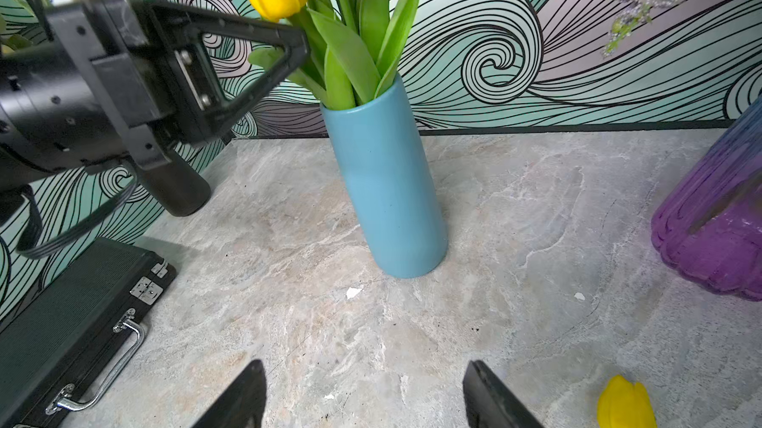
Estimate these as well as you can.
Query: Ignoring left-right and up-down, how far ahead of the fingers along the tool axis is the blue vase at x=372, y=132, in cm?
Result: Around 17.3 cm
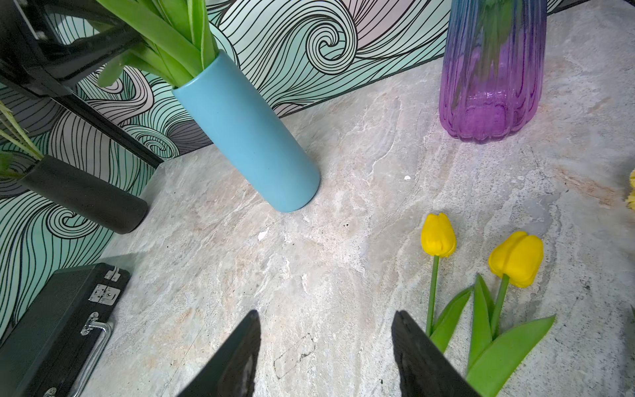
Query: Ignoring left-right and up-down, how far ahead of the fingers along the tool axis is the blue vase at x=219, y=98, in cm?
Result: Around 19.7 cm
